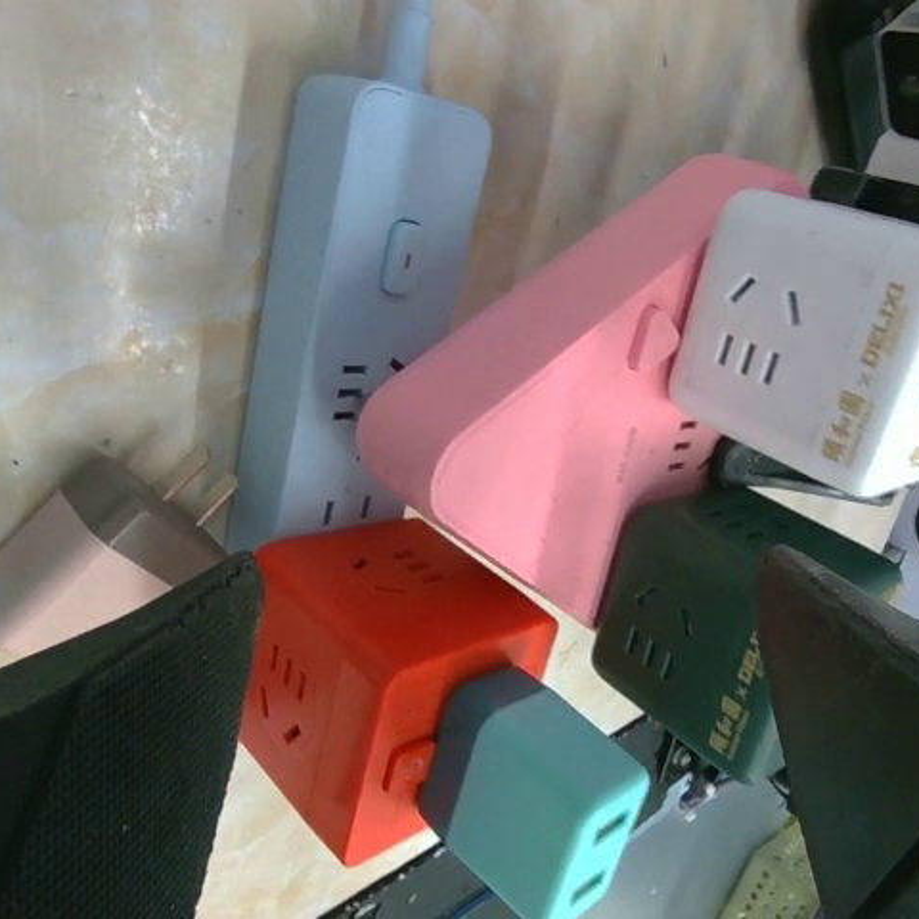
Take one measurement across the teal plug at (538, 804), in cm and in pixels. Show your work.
Physical span ≈ 5.2 cm
Edges: (440, 721), (615, 870)
Span in the image = √((615 − 440)² + (870 − 721)²) = 230 px
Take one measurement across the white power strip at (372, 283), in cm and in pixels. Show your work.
Physical span ≈ 4.8 cm
Edges: (270, 267), (455, 296)
Span in the image = √((455 − 270)² + (296 − 267)²) = 187 px
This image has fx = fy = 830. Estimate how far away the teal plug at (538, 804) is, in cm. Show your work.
Distance = focal length × physical span / span in the image = 830 × 5.2 / 230 = 18.8 cm
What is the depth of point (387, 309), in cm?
21.0
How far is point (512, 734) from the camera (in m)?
0.185
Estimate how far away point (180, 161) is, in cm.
18.6
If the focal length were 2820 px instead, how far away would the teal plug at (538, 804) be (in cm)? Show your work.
Distance = focal length × physical span / span in the image = 2820 × 5.2 / 230 = 63.8 cm
